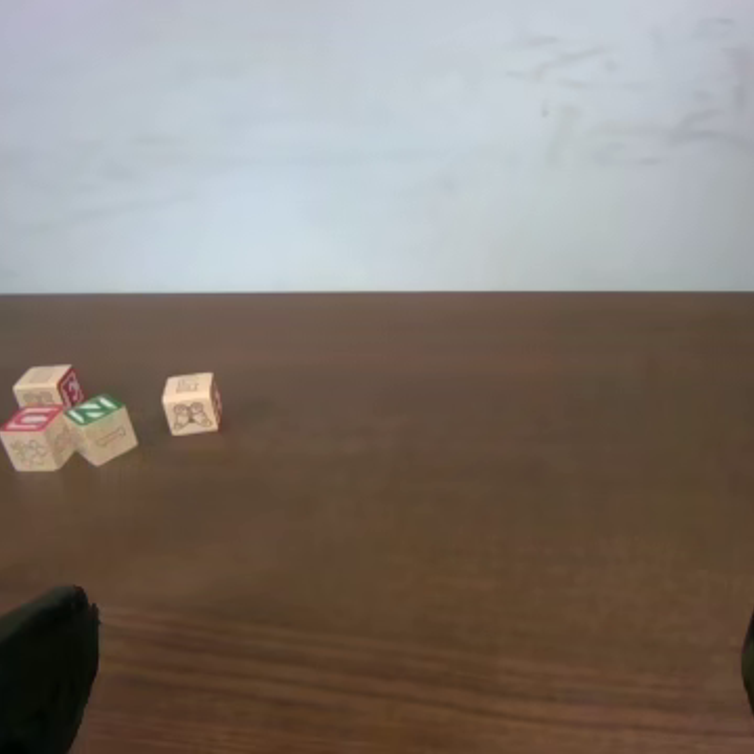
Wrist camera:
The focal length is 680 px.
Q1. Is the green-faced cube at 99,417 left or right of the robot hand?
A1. Should be left.

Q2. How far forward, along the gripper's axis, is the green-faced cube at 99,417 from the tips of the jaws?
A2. Approx. 11.7in.

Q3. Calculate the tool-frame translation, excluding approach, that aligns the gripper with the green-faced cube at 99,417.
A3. Go 7.8in to the left and 5.0in down.

